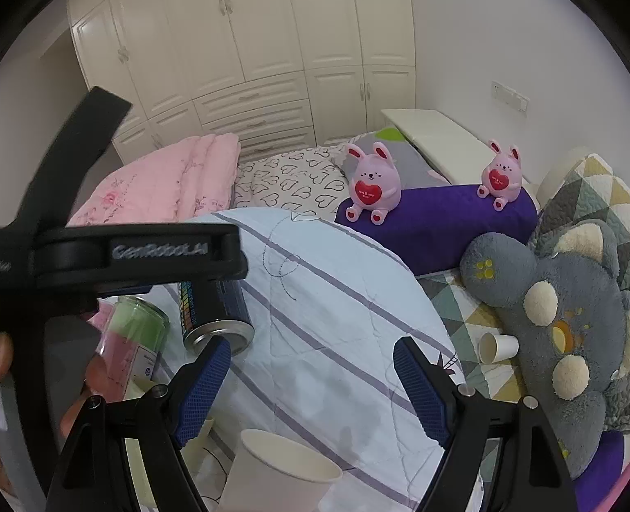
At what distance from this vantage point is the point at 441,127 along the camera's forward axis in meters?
1.080

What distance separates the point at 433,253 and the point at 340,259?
0.383 m

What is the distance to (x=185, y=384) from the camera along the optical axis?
0.238 feet

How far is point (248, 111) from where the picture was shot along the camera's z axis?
1.518 metres

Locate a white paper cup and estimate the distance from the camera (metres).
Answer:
(275,477), 0.094 metres

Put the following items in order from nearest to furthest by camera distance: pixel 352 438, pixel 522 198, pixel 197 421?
pixel 197 421, pixel 352 438, pixel 522 198

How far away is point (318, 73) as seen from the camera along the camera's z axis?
4.482ft

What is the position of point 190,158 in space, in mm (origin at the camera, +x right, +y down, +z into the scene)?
(-594, -480, 1044)

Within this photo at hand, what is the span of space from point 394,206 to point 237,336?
0.423 meters

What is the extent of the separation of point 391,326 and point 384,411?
0.078 meters

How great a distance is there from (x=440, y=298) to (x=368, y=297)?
430mm

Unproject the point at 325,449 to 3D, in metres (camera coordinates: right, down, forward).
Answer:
(0.009, 0.147, 0.151)

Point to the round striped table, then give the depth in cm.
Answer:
[336, 305], 23.6 cm

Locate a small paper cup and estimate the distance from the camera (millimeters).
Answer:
[498,348], 407 millimeters

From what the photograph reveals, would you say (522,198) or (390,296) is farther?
(522,198)

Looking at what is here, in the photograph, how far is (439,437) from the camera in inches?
2.32

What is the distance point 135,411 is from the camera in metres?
0.057

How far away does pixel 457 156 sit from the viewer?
0.872 metres

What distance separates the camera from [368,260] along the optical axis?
0.267 metres

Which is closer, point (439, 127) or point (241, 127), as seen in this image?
point (439, 127)
